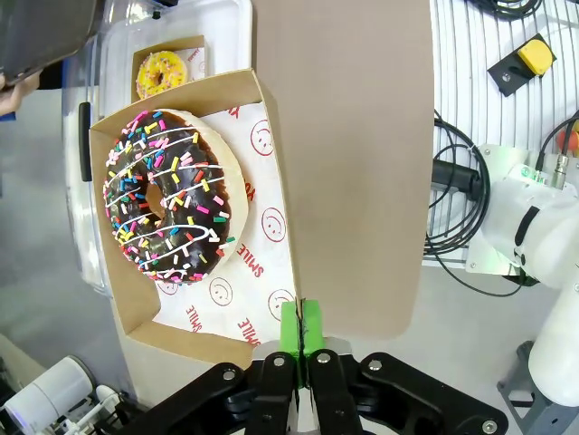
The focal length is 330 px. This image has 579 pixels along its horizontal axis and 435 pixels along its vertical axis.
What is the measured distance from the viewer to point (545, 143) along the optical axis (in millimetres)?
438

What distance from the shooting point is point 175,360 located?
1.897 meters

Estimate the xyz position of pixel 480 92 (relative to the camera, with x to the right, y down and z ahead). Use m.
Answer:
(0.345, -0.230, 0.485)

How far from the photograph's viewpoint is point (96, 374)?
228.1 cm

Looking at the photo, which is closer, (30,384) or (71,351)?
(30,384)

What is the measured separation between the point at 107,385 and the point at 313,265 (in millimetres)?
2746

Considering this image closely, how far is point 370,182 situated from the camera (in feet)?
1.447

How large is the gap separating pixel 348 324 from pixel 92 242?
399 mm

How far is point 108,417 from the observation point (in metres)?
2.123

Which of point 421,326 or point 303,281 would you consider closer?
point 303,281

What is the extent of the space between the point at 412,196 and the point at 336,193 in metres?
0.107

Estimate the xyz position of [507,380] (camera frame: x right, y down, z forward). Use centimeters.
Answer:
(113.5, 81.9, 127.9)

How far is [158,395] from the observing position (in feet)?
6.773

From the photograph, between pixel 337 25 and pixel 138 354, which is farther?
pixel 138 354

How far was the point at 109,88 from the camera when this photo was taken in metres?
0.512

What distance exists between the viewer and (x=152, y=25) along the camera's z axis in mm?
461

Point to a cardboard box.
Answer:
(271, 145)

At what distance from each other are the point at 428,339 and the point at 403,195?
1.189m
